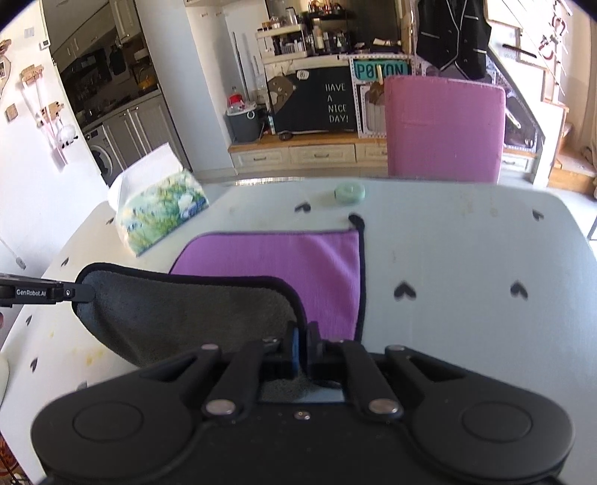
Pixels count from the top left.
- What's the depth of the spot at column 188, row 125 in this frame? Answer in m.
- Its depth is about 1.948 metres.
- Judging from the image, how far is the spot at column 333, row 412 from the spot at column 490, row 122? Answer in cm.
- I'd say 182.7 centimetres.
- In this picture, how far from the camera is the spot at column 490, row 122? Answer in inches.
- Approximately 48.5 inches.
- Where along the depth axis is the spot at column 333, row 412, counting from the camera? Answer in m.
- The spot at column 333, row 412 sits about 0.057 metres away.
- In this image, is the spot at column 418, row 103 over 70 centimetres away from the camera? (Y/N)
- Y
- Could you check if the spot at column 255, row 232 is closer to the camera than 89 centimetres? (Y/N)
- Y
